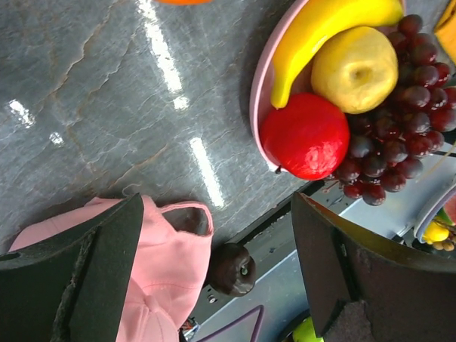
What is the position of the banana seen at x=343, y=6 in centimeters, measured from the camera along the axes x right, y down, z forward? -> 9.3, -11.7, 21.9
